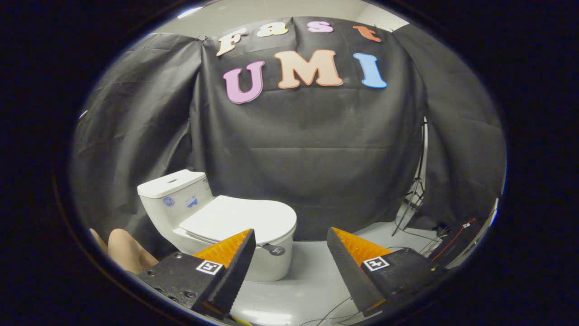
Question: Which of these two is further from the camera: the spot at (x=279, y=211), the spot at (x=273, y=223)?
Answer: the spot at (x=279, y=211)

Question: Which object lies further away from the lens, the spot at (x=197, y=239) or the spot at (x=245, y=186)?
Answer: the spot at (x=245, y=186)

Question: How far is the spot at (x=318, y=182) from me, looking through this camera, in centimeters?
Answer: about 78.8 centimetres

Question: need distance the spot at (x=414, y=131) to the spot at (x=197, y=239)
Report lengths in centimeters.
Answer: about 124.1 centimetres

